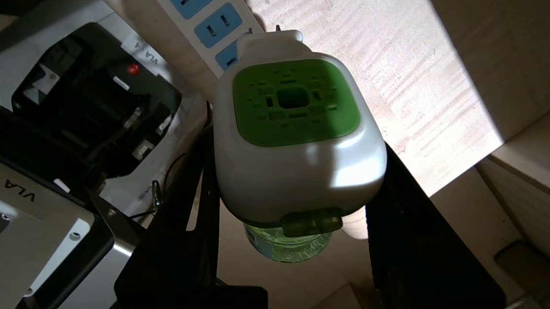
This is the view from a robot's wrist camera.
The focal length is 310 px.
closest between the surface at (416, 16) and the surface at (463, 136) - The surface at (416, 16)
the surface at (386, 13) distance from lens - 0.280 meters
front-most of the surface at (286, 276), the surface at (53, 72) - The surface at (53, 72)
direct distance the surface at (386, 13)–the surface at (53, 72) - 0.789 meters
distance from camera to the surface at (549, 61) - 0.339 meters
